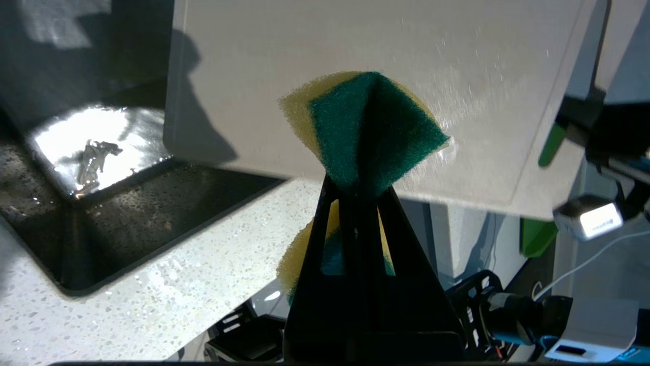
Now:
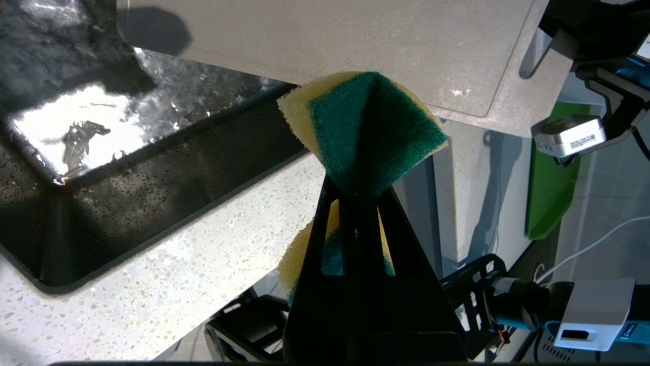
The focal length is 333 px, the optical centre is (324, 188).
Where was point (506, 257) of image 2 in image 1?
[502, 275]
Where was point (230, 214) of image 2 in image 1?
[235, 225]
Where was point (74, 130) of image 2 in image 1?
[89, 149]
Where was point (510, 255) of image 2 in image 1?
[506, 273]
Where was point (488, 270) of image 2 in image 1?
[484, 286]
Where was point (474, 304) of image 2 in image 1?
[471, 320]
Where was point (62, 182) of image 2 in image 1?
[76, 197]
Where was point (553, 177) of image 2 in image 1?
hidden
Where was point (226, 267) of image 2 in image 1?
[230, 275]
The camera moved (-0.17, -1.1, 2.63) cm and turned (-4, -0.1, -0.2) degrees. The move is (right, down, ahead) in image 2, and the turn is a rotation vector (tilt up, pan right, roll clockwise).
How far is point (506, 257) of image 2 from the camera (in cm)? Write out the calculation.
In image 1: (502, 275)
Lens distortion: small
Without the rotation = (502, 275) rotated by (4, 0.1, 0.2) degrees = (500, 251)
Disparity in x = 500 - 506 = -6 px, too small to triangulate
Depth by eye: about 79.8 cm
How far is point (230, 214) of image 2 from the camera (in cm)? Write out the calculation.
In image 1: (235, 225)
Lens distortion: small
Without the rotation = (235, 225) rotated by (4, 0.1, 0.2) degrees = (236, 201)
Disparity in y = 201 - 214 = -13 px
Pixels from centre = 201 - 188 = 13 px
Depth = (focal length * move down - pixels from centre * move ahead) / disparity = (333 * (-1.1) - 13 * 2.63) / (-13) = (-366.3 - 34.19) / (-13) = -400.49 / (-13) = 30.8 cm
